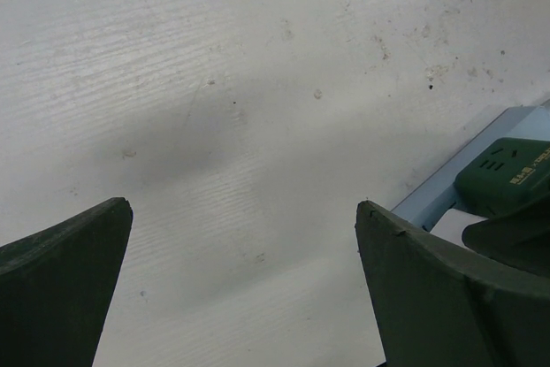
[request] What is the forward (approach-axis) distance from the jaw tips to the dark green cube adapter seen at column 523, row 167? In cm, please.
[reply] 7.3 centimeters.
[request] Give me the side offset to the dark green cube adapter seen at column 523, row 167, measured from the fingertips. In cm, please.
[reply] Right: 17.7 centimeters.
